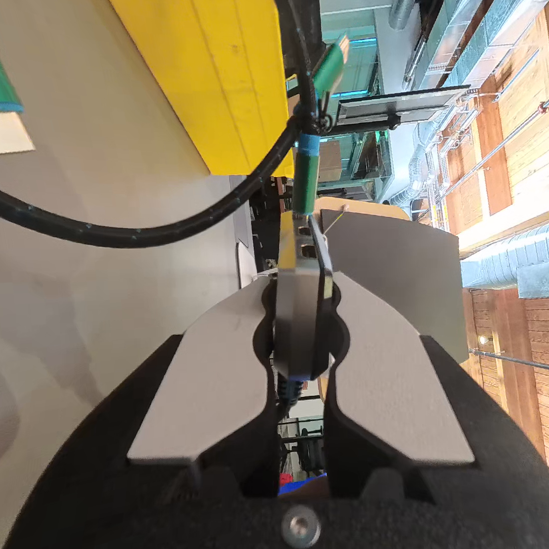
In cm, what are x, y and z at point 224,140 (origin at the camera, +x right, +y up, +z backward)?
(-4.9, 13.3, -35.1)

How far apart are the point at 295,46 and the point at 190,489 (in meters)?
0.146

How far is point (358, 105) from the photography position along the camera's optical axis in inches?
32.88

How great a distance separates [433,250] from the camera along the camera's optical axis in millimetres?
635

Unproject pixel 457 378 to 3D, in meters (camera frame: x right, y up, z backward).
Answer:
(0.046, -0.026, -0.074)

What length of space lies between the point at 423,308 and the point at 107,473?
24.11 inches

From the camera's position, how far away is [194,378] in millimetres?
79

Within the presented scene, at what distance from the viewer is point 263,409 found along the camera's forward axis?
7.0 cm

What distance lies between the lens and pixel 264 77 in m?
0.271

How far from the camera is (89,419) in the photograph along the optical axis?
0.070 meters

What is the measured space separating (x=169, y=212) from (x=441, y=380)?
0.247m

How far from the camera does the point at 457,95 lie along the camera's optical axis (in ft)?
2.643

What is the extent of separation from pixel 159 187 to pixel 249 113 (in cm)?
11.4

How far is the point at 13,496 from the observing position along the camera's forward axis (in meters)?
0.108

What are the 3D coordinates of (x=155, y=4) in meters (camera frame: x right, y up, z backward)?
(-0.071, 0.164, -0.224)

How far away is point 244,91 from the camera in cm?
28.5
